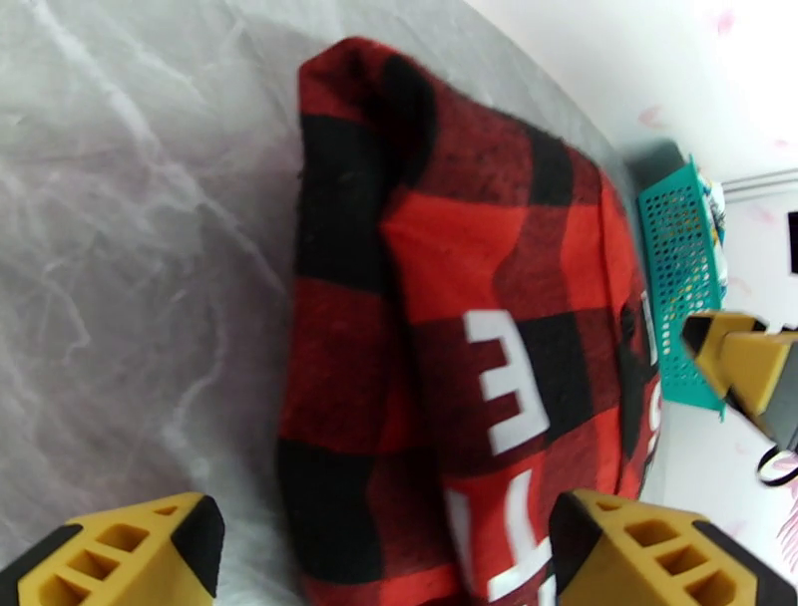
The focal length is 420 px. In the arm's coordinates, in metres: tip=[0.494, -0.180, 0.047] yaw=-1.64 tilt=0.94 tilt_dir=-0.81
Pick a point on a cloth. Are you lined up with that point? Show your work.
Cloth: at (472, 369)
Where the gripper would land, going straight down: (374, 510)
Error right in the image ~ 0.014 m
Error up in the image ~ 0.035 m
Image right, in the arm's axes = (cos(yaw), sin(yaw)) = (cos(-1.64), sin(-1.64)) = (-0.069, -0.998)
Image up, in the arm's axes = (-sin(yaw), cos(yaw)) = (0.998, -0.069)
Move = error right * image right + error up * image up = 0.014 * (-0.069, -0.998) + 0.035 * (0.998, -0.069) = (0.034, -0.016) m
Goal = tip + move = (0.494, -0.180) + (0.034, -0.016) = (0.528, -0.196) m
Distance to move = sqrt(0.034**2 + (-0.016)**2) = 0.038 m
Lined up (within 0.02 m)? 0.038 >= 0.02, so no
